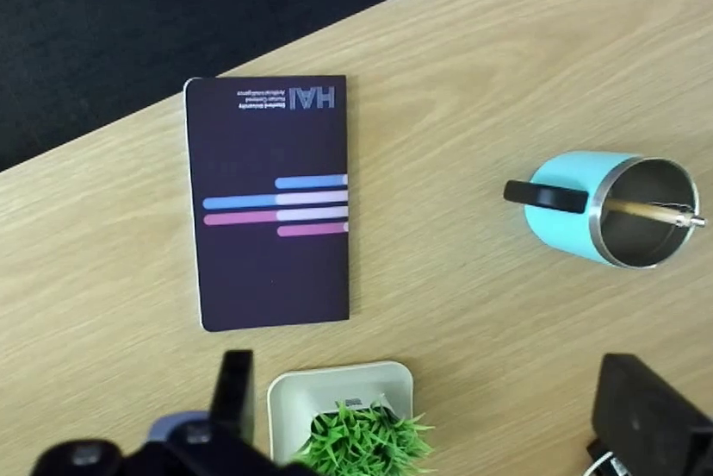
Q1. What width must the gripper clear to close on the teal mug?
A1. 9.2 centimetres.

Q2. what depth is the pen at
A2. 50.5 centimetres.

